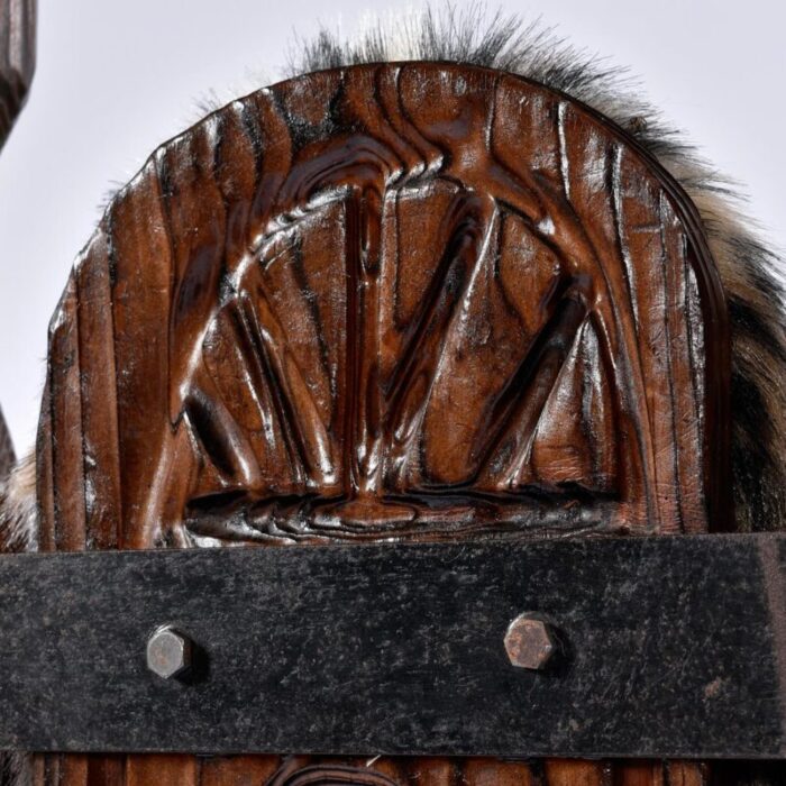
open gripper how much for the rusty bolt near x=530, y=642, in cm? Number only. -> 1.5
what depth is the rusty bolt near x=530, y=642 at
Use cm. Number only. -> 69.4
